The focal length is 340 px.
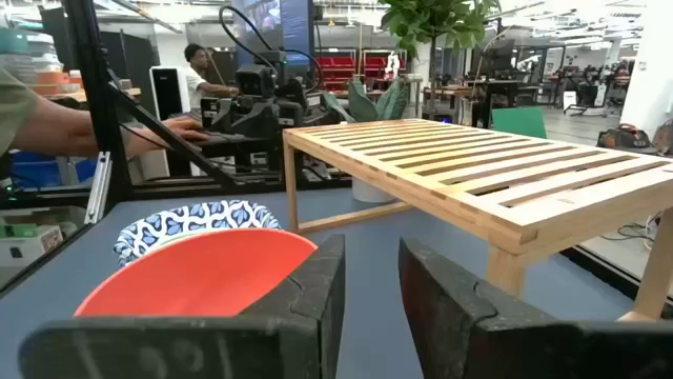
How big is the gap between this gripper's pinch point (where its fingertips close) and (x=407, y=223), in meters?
0.490

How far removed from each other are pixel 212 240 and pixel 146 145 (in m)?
0.607

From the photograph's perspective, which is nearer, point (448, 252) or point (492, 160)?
point (492, 160)

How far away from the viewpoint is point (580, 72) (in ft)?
15.479

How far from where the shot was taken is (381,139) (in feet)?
1.337

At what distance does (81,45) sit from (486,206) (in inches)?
28.41

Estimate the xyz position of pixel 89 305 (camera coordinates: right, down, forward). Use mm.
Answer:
(-153, 70, 209)

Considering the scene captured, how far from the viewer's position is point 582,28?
460.4cm

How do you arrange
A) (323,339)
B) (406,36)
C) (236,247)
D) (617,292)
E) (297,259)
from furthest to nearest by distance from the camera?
(406,36) → (617,292) → (236,247) → (297,259) → (323,339)

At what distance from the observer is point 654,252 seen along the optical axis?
327 mm

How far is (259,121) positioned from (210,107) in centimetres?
9.7

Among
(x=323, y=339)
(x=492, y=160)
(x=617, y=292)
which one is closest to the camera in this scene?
(x=323, y=339)

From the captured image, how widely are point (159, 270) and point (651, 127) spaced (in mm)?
5601

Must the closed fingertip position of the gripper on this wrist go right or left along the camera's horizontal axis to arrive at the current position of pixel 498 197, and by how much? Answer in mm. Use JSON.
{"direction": "right", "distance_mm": 92}

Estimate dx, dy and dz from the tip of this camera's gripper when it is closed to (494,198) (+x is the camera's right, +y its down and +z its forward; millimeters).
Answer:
(89, -15, 108)

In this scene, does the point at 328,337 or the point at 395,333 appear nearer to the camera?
the point at 328,337

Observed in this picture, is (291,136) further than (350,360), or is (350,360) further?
(291,136)

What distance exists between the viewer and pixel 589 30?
459.1 cm

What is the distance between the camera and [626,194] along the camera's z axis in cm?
22.7

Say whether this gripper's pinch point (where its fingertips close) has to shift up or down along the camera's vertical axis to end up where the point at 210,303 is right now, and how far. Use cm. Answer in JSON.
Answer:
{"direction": "down", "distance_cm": 7.2}

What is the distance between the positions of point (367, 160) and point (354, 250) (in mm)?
213

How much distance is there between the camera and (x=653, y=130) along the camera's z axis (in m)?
4.139

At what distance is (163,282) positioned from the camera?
26.3cm

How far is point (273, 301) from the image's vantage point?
0.066m

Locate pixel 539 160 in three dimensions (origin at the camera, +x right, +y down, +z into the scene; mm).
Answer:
(185, -29, 314)

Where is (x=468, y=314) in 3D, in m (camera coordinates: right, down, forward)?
(0.022, 0.021, 0.059)
